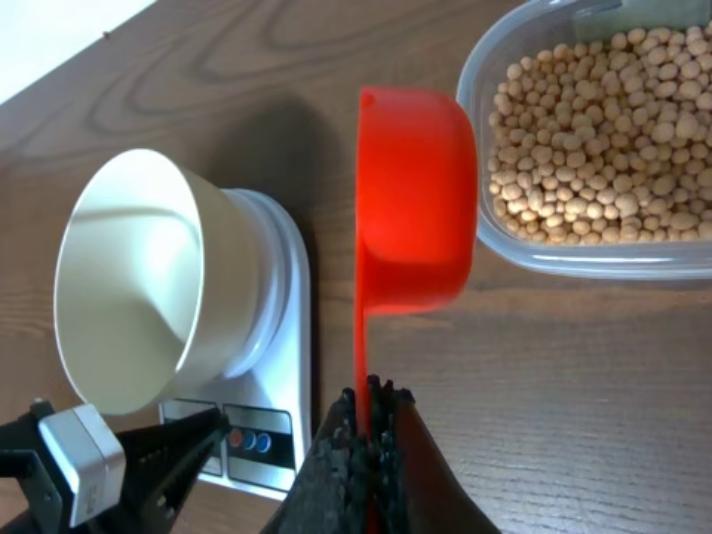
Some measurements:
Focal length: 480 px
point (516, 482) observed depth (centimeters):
25
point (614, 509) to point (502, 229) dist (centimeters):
15
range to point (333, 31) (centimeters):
36
